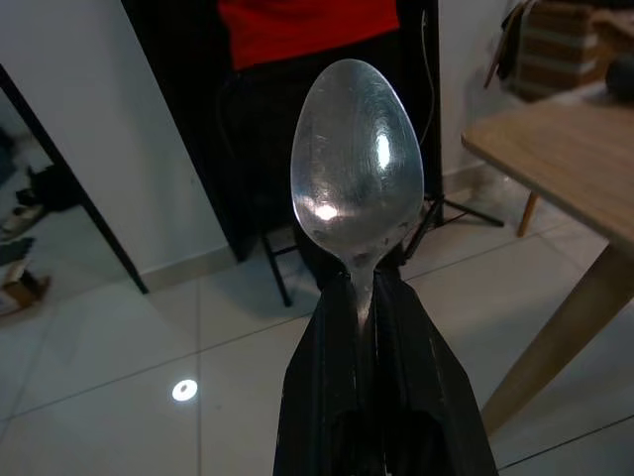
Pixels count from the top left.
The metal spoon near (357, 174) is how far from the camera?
11.5 centimetres

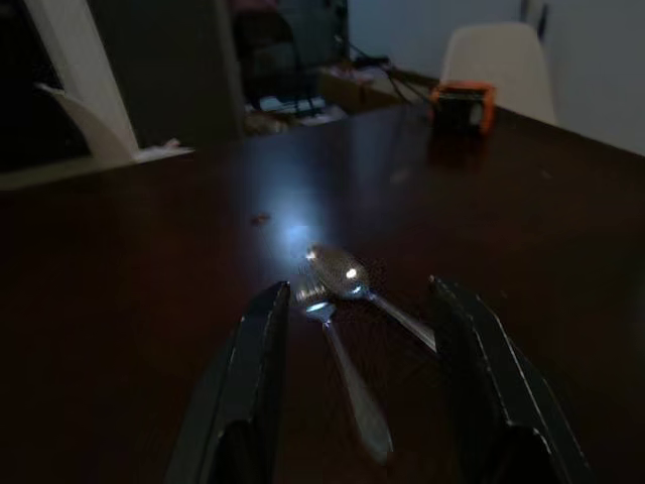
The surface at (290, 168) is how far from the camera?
56.2 centimetres

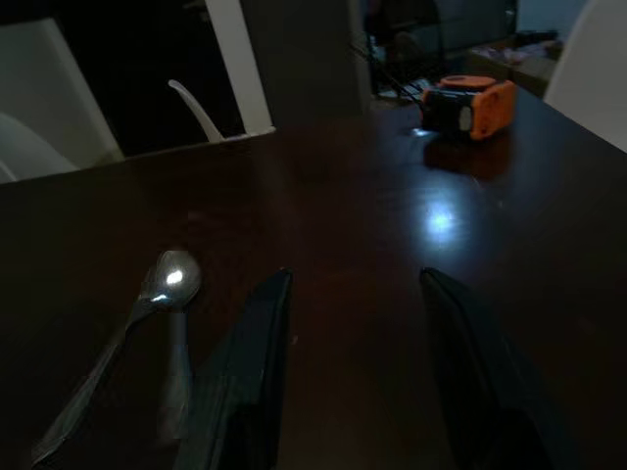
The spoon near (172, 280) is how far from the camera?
34.6 centimetres

